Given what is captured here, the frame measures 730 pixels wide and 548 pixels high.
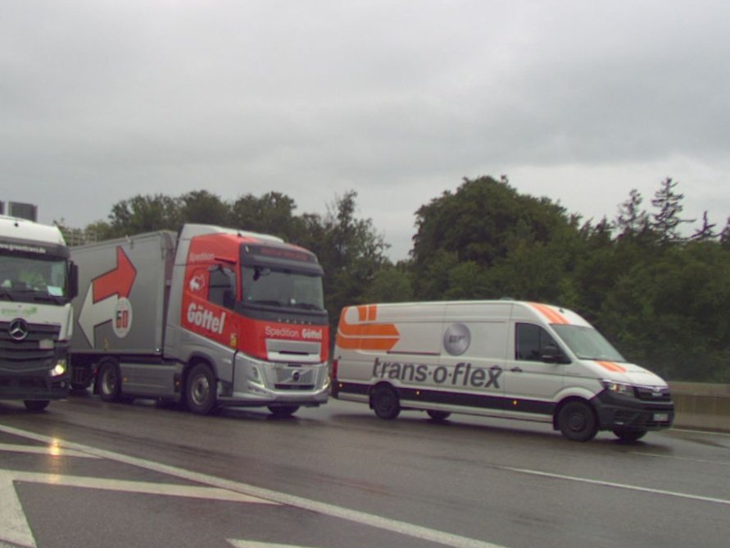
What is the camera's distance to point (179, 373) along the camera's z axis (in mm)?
17042

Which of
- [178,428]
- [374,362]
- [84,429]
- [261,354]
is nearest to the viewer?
[84,429]

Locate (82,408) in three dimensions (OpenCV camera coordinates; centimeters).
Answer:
(-540, 249, 1494)

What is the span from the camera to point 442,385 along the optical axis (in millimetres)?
17120

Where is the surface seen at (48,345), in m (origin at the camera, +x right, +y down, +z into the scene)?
(-6.06, 1.32, 14.94)

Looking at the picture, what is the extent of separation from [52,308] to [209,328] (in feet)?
10.3

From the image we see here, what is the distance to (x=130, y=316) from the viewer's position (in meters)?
18.2

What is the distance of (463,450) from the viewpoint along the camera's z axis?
54.9ft

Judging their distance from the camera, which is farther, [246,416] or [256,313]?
[256,313]

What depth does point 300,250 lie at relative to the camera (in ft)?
57.2

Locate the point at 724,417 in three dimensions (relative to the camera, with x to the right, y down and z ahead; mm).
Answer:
(8058, 3204, 20260)

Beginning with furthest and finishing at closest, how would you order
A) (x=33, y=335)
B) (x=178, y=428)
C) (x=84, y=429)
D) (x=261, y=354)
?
(x=261, y=354) → (x=33, y=335) → (x=178, y=428) → (x=84, y=429)

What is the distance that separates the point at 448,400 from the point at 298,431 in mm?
5430

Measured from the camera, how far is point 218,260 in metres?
16.3

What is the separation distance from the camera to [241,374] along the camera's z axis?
51.4 ft

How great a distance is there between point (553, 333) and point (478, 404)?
2.03 metres

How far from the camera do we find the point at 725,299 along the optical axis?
7811 centimetres

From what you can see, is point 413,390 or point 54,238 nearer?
point 54,238

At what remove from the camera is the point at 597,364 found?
49.6 feet

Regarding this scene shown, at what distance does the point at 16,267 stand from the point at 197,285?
369cm

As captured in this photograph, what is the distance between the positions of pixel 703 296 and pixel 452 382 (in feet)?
217

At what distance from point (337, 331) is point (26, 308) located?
752cm

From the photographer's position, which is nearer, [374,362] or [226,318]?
[226,318]
